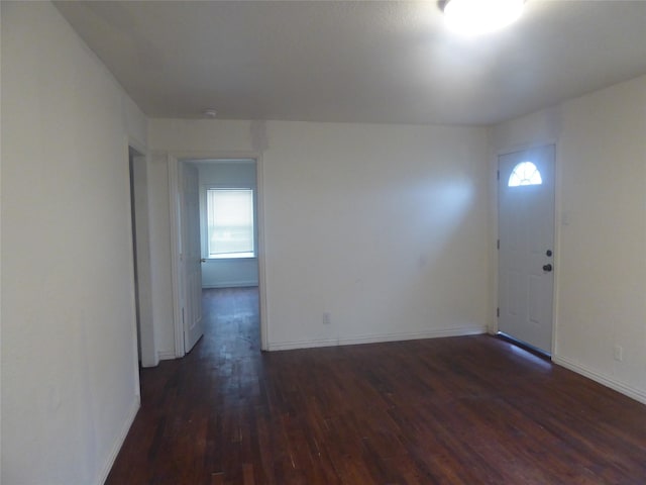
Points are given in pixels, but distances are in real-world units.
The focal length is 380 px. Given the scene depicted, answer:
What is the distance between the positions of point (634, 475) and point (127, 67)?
149 inches

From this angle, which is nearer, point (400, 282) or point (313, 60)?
point (313, 60)

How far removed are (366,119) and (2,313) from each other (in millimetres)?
3443

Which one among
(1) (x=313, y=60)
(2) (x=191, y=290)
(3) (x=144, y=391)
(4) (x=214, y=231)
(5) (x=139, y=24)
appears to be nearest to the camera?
(5) (x=139, y=24)

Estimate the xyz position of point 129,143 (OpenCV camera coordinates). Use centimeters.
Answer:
(-153, -78, 305)

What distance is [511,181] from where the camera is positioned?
4.14 meters

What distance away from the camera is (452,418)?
8.79 feet

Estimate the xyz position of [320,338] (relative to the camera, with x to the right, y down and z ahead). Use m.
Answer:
(-0.03, 1.05, 4.19)

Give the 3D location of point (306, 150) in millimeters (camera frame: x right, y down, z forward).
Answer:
(-176, -976, 4066)

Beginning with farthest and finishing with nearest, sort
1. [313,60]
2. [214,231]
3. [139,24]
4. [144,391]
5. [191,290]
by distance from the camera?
[214,231], [191,290], [144,391], [313,60], [139,24]

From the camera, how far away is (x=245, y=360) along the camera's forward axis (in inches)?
151

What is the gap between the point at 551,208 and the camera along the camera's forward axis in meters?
3.64

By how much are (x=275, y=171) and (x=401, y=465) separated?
2.88 metres

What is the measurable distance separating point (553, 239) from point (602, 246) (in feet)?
1.61

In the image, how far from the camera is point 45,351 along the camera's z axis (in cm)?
152

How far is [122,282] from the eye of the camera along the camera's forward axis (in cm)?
268

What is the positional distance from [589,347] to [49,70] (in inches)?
163

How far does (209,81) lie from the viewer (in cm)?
273

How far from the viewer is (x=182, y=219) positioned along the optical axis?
12.9ft

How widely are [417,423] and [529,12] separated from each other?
250 cm

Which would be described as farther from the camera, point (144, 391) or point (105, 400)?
point (144, 391)

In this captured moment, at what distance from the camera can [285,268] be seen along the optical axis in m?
4.09

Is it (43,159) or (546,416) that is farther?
(546,416)
